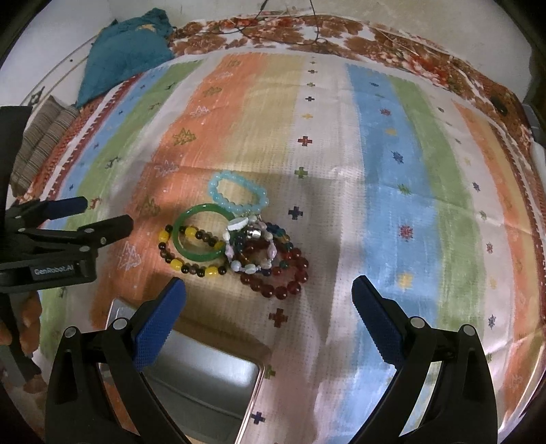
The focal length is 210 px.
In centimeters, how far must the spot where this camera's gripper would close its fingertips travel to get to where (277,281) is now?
7.5

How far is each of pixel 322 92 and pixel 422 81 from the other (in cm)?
38.2

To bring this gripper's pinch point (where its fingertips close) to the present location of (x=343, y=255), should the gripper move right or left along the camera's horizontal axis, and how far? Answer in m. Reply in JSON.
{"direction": "right", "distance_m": 0.073}

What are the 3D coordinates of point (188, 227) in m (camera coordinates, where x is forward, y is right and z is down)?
(0.227, -0.096, 0.005)

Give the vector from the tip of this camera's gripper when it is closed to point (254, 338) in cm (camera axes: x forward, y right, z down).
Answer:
(5.3, -1.8, 7.6)

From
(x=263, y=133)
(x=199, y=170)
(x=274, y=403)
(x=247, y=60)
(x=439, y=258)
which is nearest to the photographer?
(x=274, y=403)

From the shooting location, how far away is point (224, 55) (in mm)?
425

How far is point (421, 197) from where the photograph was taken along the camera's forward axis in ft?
0.755

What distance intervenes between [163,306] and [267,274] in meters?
0.130

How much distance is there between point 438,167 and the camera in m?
0.251

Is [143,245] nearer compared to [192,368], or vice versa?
[192,368]

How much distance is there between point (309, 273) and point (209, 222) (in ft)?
0.407

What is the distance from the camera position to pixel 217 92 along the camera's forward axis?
342mm

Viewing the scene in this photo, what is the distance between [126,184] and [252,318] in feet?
0.869

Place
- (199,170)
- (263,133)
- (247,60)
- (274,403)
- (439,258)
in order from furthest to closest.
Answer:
(247,60)
(263,133)
(199,170)
(439,258)
(274,403)

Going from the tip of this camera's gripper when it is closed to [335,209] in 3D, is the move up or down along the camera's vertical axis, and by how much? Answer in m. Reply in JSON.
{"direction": "up", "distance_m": 0.052}

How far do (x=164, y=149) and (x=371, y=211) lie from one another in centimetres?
30.8

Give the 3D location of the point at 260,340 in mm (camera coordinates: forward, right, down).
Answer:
(181, -12, 113)

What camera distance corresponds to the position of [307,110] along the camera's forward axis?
30.4 cm

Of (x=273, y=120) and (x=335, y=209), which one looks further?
(x=273, y=120)

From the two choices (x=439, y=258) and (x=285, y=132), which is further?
(x=285, y=132)

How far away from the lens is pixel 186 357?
0.166 meters

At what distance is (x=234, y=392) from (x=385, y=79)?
631 millimetres

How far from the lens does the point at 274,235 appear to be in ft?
0.735

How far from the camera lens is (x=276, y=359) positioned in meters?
0.170

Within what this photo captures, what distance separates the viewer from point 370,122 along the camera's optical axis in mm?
289

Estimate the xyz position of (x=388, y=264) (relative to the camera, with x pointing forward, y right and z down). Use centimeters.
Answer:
(20.1, 12.7, 4.5)
